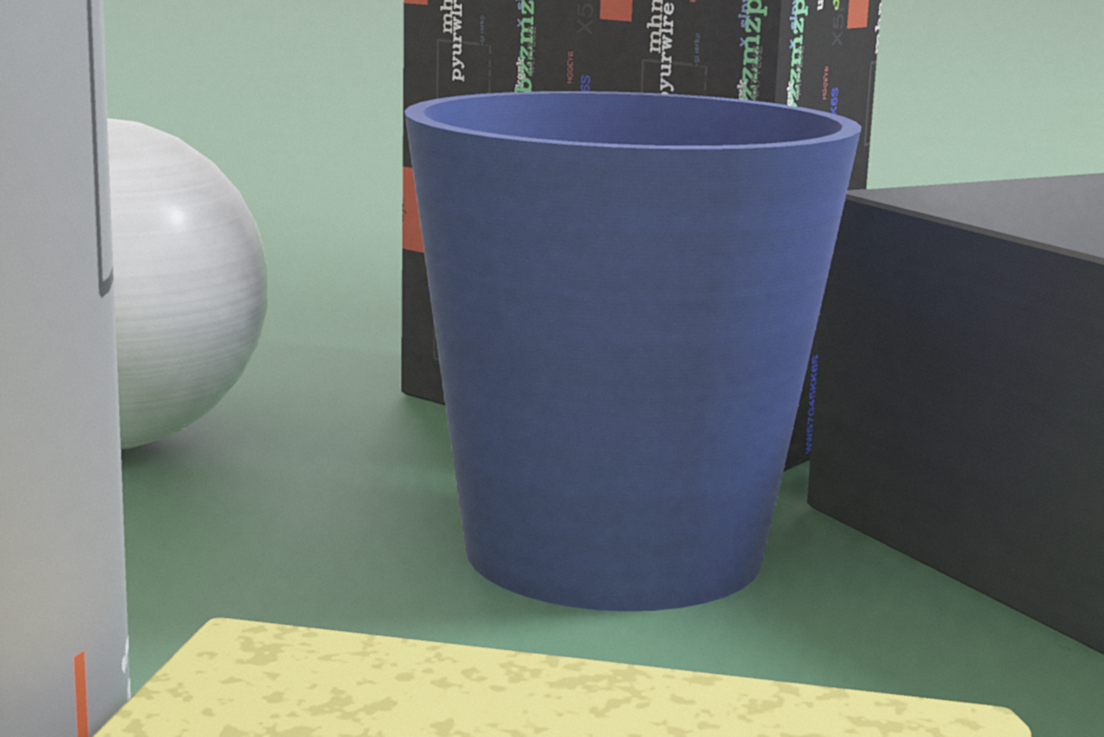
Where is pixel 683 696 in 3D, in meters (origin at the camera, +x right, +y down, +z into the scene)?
(0.014, 0.036, 0.184)

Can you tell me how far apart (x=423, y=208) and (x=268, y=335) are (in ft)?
0.58

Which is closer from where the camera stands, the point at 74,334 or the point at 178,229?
the point at 74,334

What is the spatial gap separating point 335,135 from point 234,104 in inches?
5.17

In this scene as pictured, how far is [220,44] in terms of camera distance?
1284 millimetres

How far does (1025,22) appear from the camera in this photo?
1.87 meters

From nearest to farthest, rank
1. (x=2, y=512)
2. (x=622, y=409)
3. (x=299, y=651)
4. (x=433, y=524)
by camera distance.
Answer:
1. (x=2, y=512)
2. (x=299, y=651)
3. (x=622, y=409)
4. (x=433, y=524)

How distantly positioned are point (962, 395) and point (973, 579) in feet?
0.10

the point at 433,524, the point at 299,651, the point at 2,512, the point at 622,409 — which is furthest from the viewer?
the point at 433,524

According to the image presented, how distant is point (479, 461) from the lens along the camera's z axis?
27.7cm

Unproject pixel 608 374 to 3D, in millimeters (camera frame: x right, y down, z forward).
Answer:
(9, 1, 258)

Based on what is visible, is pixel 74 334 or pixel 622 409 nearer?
pixel 74 334

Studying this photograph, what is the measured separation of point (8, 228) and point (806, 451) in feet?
0.71

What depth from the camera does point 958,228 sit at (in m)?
0.28

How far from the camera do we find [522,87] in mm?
352

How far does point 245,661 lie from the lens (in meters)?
0.19

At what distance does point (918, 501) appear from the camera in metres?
0.30

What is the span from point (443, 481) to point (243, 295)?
53 millimetres

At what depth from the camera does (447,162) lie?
0.26 meters

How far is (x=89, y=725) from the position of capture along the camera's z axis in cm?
18.8

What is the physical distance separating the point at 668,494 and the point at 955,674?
0.05 metres

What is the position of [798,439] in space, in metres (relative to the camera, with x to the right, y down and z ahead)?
(0.050, 0.015, 0.346)

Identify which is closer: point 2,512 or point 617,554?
point 2,512
